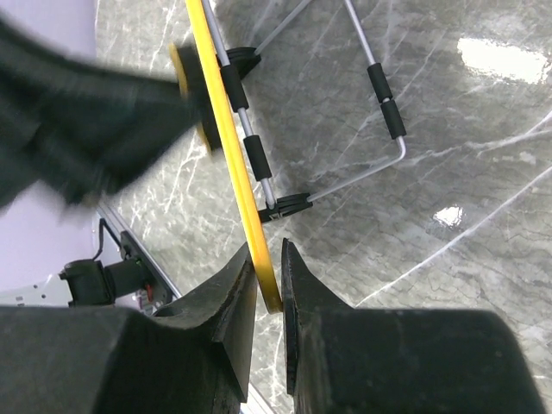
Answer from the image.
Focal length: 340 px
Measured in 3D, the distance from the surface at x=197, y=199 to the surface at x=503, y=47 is 37.2 centimetres.
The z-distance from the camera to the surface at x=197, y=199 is 46.1 centimetres.
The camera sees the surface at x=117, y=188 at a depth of 19.7 centimetres.
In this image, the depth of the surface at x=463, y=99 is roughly 20.8 centimetres.
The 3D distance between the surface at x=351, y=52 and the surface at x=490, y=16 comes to 9.4 centimetres.
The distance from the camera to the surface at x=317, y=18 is 27.2 centimetres.
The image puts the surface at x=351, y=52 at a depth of 25.7 centimetres.
